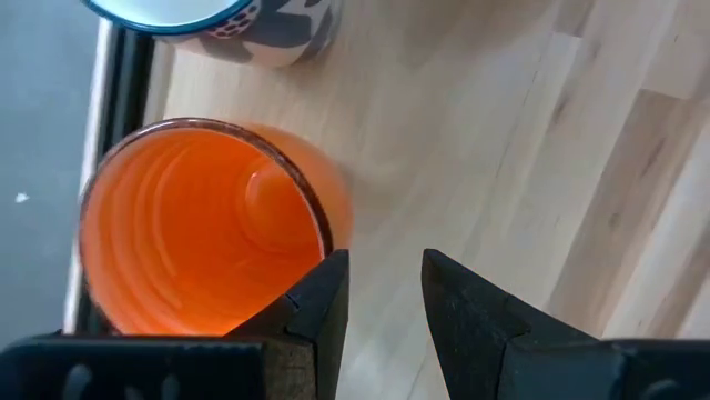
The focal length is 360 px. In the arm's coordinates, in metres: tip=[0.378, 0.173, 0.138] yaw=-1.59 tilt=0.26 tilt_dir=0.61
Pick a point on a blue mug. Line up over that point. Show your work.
Blue mug: at (262, 32)
Where the gripper would land: (403, 213)
Gap right in the picture ~ -0.042 m
Gap up in the picture ~ 0.073 m
Picture right, in the arm's axes = (cos(yaw), sin(yaw)) = (cos(-1.59), sin(-1.59)) = (-0.019, -1.000)
Picture up, in the arm's axes = (-sin(yaw), cos(yaw)) = (1.000, -0.019)
Move = gap right * picture right + gap up * picture up = -0.042 * (-0.019, -1.000) + 0.073 * (1.000, -0.019) = (0.074, 0.041) m
New position = tip + move = (0.378, 0.173) + (0.074, 0.041) = (0.452, 0.214) m
Length of the move = sqrt(0.074**2 + 0.041**2) = 0.085 m
Lined up before the move (within 0.02 m)? 0.085 >= 0.02, so no
